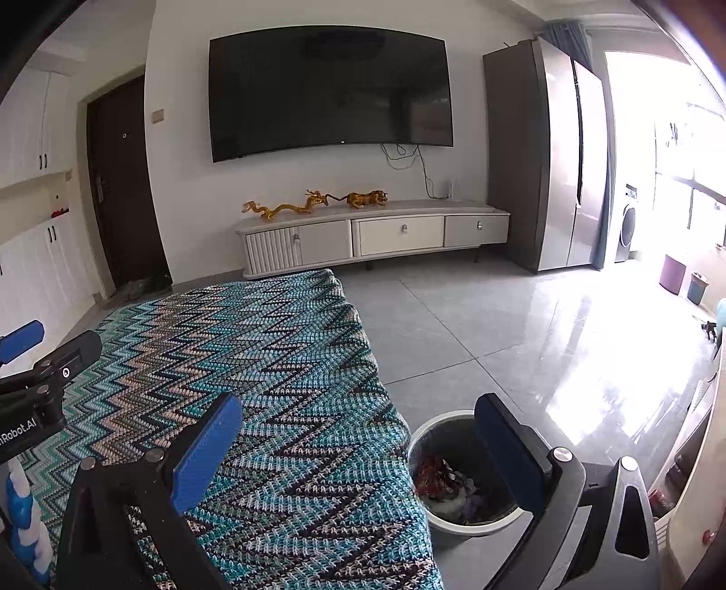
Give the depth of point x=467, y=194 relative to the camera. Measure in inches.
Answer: roughly 75.3 inches
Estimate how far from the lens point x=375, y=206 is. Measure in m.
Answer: roughly 1.616 meters
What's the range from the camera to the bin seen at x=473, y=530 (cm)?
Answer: roughly 28.8 centimeters
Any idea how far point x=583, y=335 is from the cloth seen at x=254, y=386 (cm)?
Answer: roughly 148.8 centimeters
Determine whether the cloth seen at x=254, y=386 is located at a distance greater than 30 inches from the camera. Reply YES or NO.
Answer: NO
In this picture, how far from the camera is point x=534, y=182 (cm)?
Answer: roughly 144.9 centimeters
